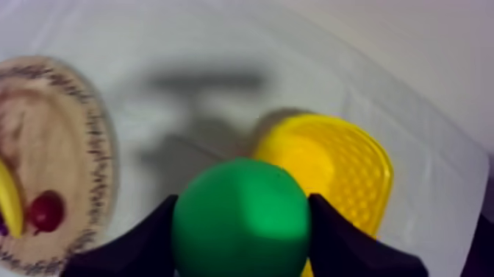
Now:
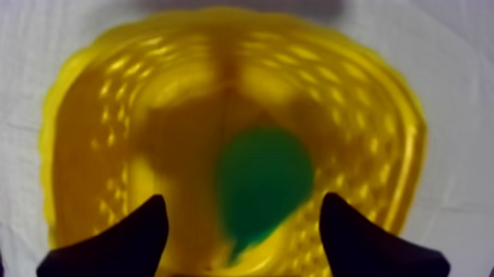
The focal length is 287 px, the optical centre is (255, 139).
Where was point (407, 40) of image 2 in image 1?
[385, 139]
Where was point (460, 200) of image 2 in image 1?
[413, 240]
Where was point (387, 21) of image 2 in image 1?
[376, 128]
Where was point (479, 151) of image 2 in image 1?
[427, 210]
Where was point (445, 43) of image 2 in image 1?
[407, 142]
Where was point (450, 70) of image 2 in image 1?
[408, 157]
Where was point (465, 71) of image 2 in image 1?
[418, 159]
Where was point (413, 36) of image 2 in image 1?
[389, 137]
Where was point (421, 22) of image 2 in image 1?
[394, 130]
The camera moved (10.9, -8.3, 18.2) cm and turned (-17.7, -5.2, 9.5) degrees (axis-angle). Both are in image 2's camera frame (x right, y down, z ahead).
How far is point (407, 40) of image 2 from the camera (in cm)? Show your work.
In image 1: (385, 139)
Lens distortion: too large to triangulate
Estimated depth ≈ 22.2 cm
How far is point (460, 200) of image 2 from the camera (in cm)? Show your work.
In image 1: (413, 240)
Lens distortion: too large to triangulate
Estimated depth ≈ 28.9 cm
